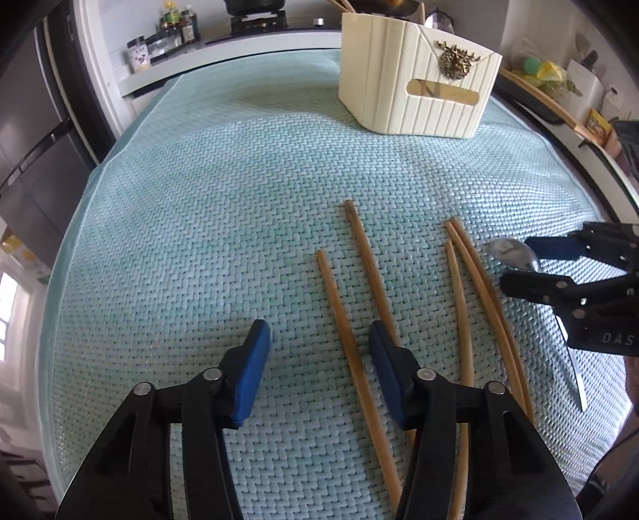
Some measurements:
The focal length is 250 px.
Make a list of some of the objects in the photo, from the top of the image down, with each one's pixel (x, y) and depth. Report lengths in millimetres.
wooden chopstick: [465, 239]; 151 mm
wooden chopstick: [373, 275]; 139 mm
wooden chopstick: [366, 398]; 106 mm

